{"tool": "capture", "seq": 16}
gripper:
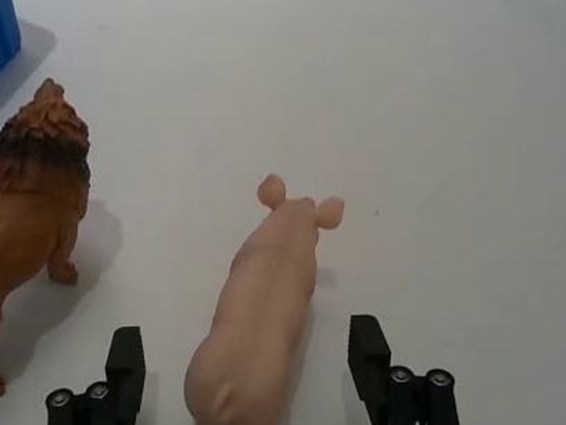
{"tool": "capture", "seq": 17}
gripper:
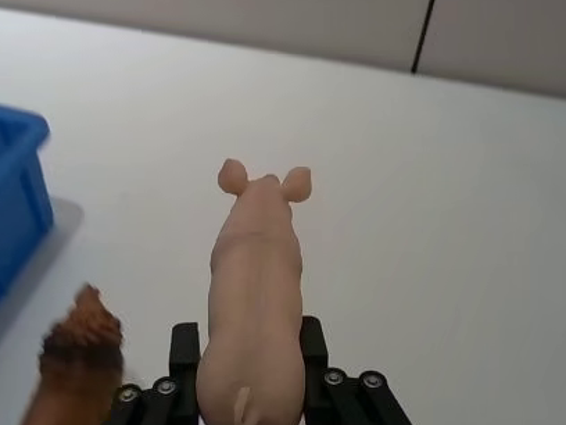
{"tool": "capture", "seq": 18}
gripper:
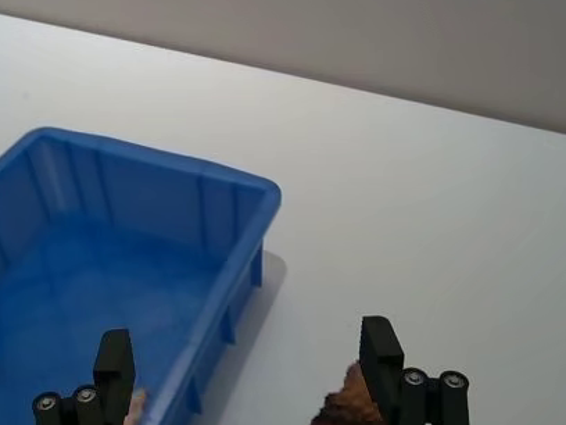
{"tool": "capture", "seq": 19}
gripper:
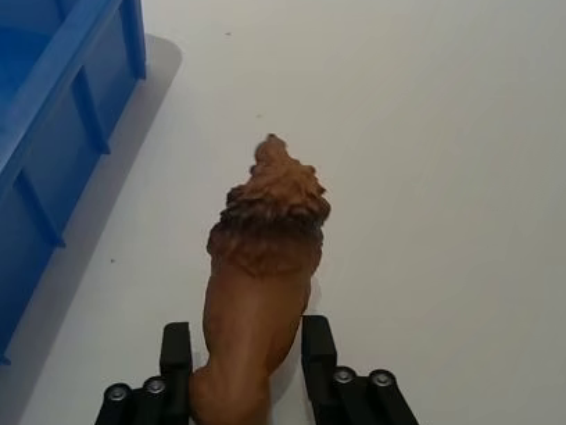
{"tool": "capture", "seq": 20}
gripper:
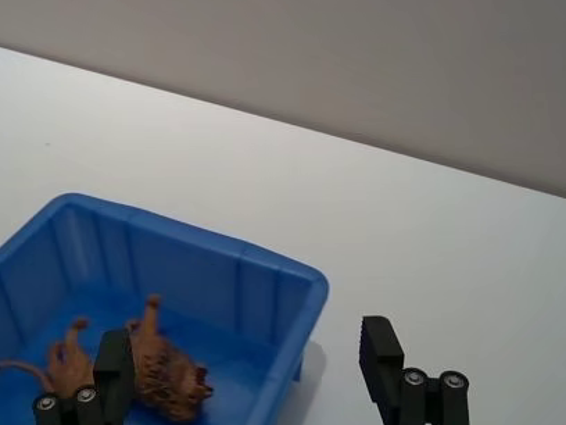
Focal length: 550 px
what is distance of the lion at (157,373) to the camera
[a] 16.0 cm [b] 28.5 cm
b
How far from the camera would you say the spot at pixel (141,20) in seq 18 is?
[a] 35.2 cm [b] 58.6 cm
b
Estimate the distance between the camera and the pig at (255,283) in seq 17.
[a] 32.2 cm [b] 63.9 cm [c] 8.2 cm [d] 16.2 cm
d
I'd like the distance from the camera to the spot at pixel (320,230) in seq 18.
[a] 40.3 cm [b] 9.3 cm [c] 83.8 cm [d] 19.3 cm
a
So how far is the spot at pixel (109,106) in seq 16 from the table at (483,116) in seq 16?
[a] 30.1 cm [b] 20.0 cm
b
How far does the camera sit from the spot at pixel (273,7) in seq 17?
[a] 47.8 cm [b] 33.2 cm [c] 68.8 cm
a
